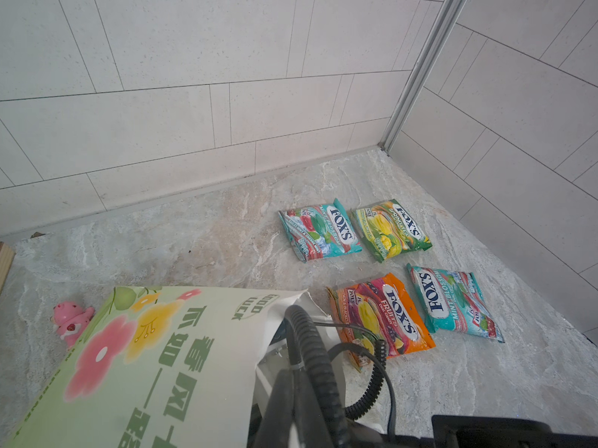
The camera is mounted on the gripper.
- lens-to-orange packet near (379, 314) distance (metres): 0.416
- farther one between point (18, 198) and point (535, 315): point (535, 315)
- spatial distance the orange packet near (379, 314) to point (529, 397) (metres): 0.274
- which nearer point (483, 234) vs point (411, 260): point (411, 260)
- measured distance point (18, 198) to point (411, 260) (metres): 0.741
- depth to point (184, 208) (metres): 0.519
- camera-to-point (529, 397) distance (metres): 0.409
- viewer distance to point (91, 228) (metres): 0.449
